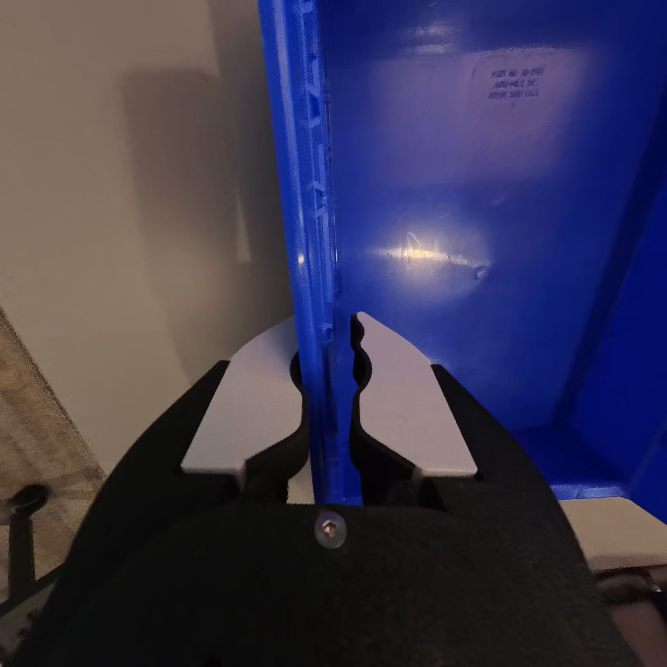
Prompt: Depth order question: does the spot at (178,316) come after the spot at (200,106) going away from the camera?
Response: yes

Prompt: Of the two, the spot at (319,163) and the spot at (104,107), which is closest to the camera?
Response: the spot at (319,163)

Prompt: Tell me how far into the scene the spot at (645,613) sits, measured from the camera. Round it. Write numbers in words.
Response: thirteen inches

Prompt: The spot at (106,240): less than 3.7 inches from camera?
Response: no

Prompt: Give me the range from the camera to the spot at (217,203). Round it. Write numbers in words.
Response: six inches

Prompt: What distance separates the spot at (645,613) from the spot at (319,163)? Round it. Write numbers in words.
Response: twenty-three inches

